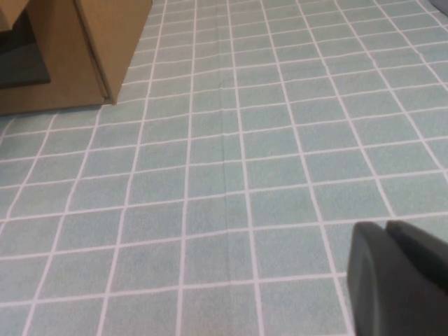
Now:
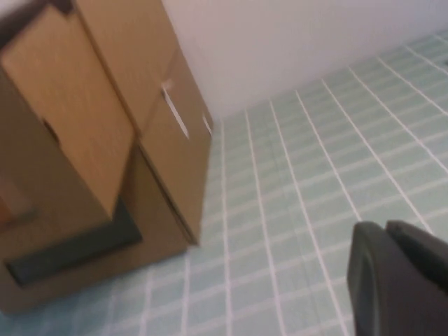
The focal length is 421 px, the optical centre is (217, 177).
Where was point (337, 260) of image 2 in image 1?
[258, 143]
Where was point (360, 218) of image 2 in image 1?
[290, 110]
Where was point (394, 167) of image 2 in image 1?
[336, 72]
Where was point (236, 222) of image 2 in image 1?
[161, 91]
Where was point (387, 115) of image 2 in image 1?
[342, 23]
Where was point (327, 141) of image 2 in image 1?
[277, 34]
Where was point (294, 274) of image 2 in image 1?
[211, 148]
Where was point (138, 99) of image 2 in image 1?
out of view
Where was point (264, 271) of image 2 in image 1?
[181, 141]
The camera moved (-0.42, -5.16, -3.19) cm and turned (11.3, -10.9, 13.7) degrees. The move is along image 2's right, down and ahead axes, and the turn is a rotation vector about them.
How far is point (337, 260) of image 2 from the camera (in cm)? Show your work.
Same point in image 1: (258, 143)
Lens distortion: small
Corrected for the turn = (258, 143) rotated by (-11.3, 10.9, -13.7) degrees = (341, 207)
Disparity in y = 207 - 260 = -53 px
Pixels from centre = 207 - 177 = 30 px
Depth = (focal length × move down - pixels from centre × move ahead) / disparity = (421 × (-5.16) - 30 × (-3.19)) / (-53) = (-2172.36 - (-95.7)) / (-53) = -2076.66 / (-53) = 39.2 cm
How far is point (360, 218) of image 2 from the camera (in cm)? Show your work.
Same point in image 1: (290, 110)
Lens distortion: small
Corrected for the turn = (290, 110) rotated by (-11.3, 10.9, -13.7) degrees = (365, 166)
Disparity in y = 166 - 218 = -52 px
Pixels from centre = 166 - 177 = -11 px
Depth = (focal length × move down - pixels from centre × move ahead) / disparity = (421 × (-5.16) - (-11) × (-3.19)) / (-52) = (-2172.36 - 35.09) / (-52) = -2207.45 / (-52) = 42.5 cm
